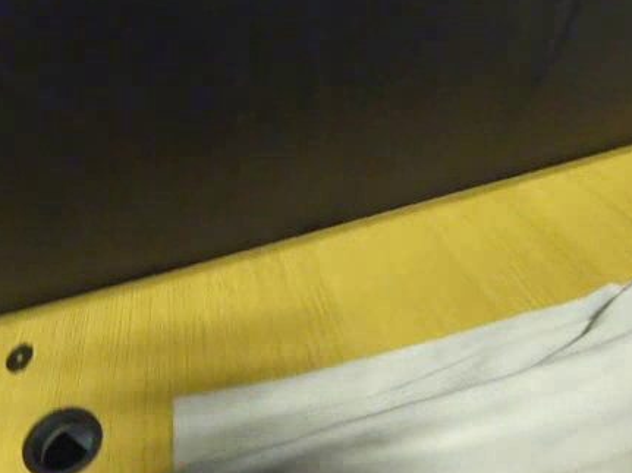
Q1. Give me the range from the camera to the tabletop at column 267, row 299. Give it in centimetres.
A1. 29.2 cm

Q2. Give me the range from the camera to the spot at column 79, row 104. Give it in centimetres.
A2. 16.5 cm

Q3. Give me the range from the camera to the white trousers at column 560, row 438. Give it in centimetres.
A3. 17.9 cm

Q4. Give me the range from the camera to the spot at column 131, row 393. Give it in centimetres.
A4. 24.4 cm

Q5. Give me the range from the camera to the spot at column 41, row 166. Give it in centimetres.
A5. 18.3 cm

